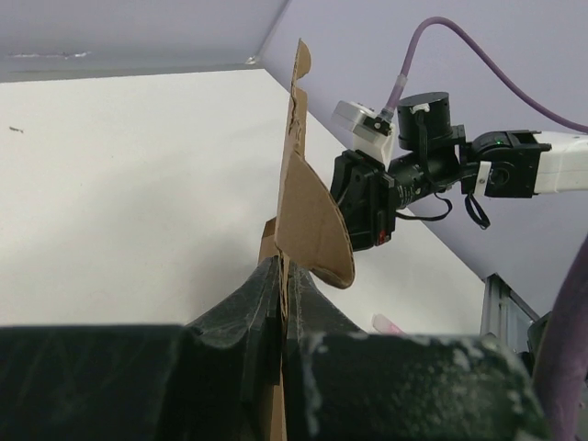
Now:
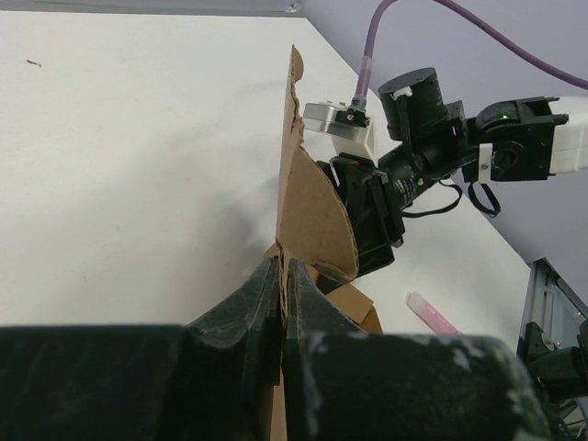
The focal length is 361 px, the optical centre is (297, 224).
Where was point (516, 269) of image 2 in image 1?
[473, 283]
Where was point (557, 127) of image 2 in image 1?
moved
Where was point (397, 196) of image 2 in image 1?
moved
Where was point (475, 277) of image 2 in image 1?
[434, 296]
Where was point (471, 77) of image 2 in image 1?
hidden
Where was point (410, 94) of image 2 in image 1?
moved
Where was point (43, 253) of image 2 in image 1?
[33, 304]
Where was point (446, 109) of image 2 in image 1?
moved
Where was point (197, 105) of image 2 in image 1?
[169, 156]
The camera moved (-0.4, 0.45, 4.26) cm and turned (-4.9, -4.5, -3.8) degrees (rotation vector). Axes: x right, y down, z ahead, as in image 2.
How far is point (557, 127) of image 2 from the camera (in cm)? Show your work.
Same point in image 1: it moved, so can't triangulate
Depth ≈ 29.7 cm
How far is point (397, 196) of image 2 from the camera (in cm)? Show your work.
Same point in image 1: it moved, so can't triangulate
Depth ≈ 33.3 cm
